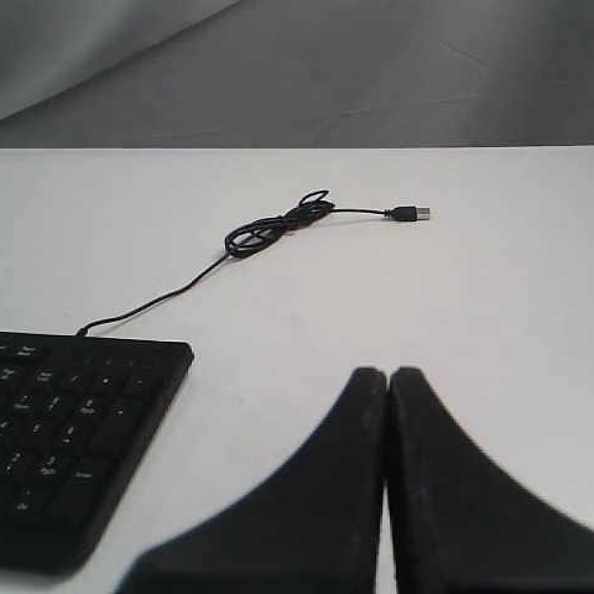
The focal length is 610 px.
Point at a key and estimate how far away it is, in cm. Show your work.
Location: (123, 420)
Opposite edges: (99, 456), (133, 401)
Size in pixels = sqrt((133 - 99)^2 + (456 - 401)^2) = 65 px
Physical size: about 3.5 cm
Distance from the camera = focal length * physical size / size in pixels = 610 * 3.5 / 65 = 32.8 cm
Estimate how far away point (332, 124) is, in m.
1.112
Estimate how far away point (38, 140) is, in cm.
114.4
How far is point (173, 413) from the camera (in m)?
0.358
